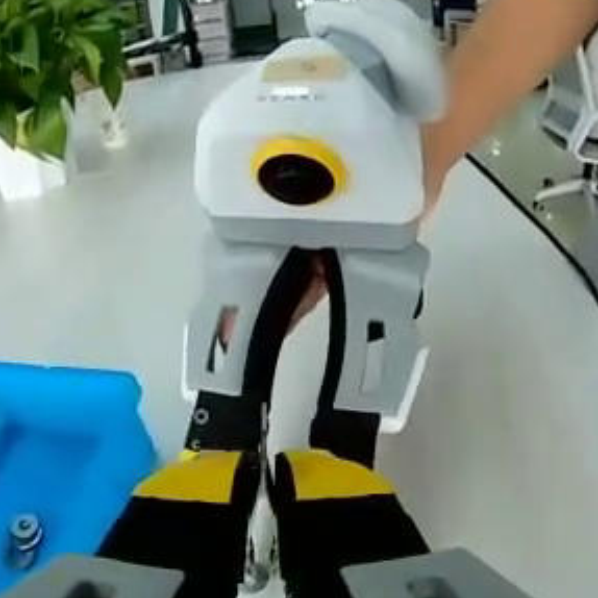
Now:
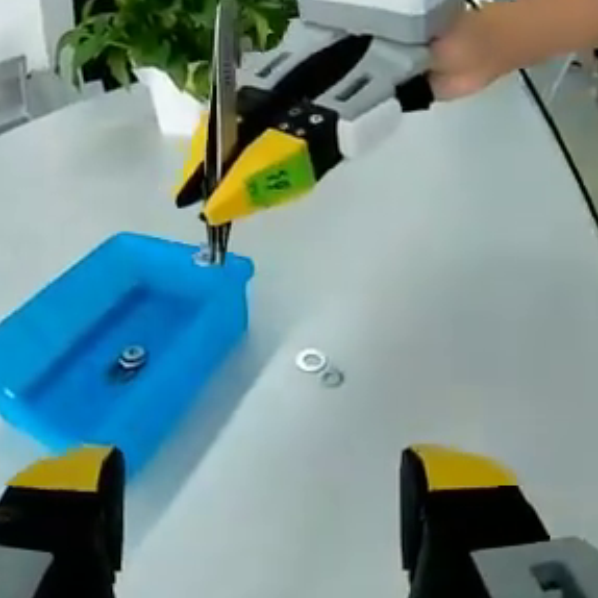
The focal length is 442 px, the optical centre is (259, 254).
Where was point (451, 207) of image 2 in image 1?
hidden
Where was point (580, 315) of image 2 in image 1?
[546, 310]
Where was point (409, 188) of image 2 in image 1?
hidden
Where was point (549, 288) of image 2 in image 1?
[500, 288]
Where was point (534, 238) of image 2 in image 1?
[459, 231]
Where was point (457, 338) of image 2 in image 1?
[424, 389]
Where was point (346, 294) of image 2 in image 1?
hidden
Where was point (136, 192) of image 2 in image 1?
out of view
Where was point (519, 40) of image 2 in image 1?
moved
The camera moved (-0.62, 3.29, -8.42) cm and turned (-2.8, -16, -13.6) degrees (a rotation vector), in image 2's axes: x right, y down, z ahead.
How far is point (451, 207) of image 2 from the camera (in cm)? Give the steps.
In image 1: hidden, so can't triangulate
Estimated depth ~ 45.1 cm
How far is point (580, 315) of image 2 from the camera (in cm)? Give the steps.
In image 1: (546, 310)
Lens distortion: too large to triangulate
Estimated depth ~ 28.4 cm
